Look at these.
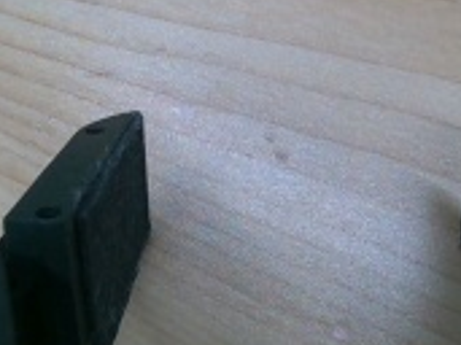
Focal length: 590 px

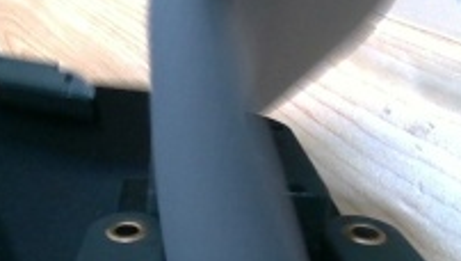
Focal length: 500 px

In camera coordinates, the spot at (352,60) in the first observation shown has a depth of 0.13 m.
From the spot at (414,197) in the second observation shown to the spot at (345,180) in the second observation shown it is 0.03 m.
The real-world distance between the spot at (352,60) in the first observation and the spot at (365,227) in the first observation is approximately 0.04 m.
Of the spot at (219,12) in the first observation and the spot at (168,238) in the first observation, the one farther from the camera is the spot at (219,12) in the first observation.
